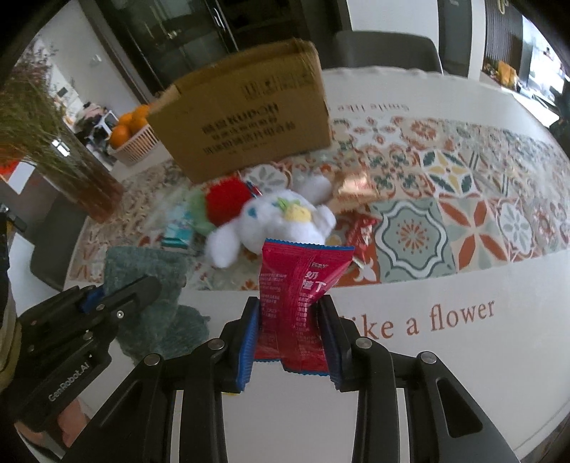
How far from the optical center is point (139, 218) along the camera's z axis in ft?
1.16

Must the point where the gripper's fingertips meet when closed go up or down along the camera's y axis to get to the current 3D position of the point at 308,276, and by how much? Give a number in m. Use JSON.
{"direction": "up", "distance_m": 0.021}

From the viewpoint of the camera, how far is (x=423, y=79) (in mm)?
372

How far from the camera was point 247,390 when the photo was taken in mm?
186

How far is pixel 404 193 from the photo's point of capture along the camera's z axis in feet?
0.79

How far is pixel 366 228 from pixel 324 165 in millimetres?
119

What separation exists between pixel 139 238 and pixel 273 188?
256 mm

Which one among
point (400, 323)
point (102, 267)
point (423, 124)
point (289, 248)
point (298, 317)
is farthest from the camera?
point (102, 267)

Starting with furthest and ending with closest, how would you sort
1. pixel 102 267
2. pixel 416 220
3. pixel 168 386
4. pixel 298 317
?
1. pixel 102 267
2. pixel 416 220
3. pixel 298 317
4. pixel 168 386

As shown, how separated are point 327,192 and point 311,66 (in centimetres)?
15.2

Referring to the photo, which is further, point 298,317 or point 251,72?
point 251,72

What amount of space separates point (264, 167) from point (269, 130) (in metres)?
0.07

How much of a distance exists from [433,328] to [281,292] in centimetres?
16.8

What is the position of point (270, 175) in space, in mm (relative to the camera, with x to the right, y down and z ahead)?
(-26, -101, 306)

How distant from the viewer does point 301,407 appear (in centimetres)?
16.8

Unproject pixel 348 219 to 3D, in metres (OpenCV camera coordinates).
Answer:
(0.069, -0.029, 0.243)

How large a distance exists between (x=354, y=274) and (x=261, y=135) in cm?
21.5

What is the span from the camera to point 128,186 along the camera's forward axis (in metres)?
0.43

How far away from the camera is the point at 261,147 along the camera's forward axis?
29.1 cm

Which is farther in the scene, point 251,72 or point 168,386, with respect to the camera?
point 251,72

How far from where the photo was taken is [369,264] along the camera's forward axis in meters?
0.22

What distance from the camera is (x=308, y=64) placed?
183 millimetres

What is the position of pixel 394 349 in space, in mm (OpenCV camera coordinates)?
(100, 99, 173)

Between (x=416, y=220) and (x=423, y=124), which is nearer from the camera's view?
(x=416, y=220)

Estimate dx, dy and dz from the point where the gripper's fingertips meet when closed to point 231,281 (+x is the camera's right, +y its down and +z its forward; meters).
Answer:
(-0.066, 0.005, 0.116)

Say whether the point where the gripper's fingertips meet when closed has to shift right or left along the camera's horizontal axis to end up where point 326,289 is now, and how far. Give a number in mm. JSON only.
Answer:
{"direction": "right", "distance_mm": 18}

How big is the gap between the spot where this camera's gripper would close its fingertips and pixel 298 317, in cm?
2.7
